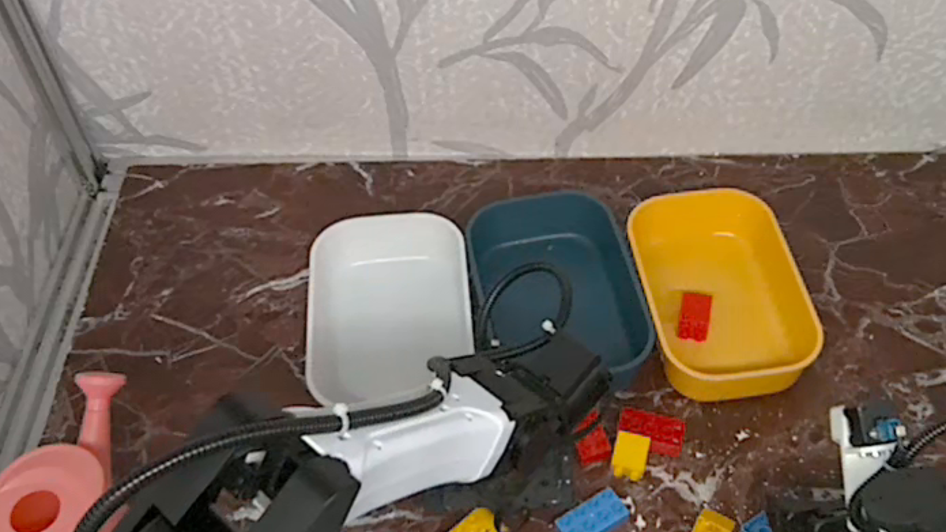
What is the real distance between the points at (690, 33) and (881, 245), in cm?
33.0
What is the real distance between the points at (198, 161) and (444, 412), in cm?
73.6
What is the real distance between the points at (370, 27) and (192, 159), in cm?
29.8
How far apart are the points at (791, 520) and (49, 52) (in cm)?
91.8
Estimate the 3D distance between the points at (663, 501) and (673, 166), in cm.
44.5
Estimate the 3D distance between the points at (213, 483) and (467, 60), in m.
0.734
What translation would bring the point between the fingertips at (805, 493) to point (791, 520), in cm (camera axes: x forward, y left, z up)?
-9.4, 3.6, 0.2
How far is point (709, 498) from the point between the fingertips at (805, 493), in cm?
14.0
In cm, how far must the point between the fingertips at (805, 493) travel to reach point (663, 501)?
16.2
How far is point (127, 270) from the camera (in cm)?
113.2
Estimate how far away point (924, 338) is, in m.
1.070
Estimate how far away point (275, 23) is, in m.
1.115
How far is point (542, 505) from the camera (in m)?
0.855
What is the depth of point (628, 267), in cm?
104.9
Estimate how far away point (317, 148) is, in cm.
125.7
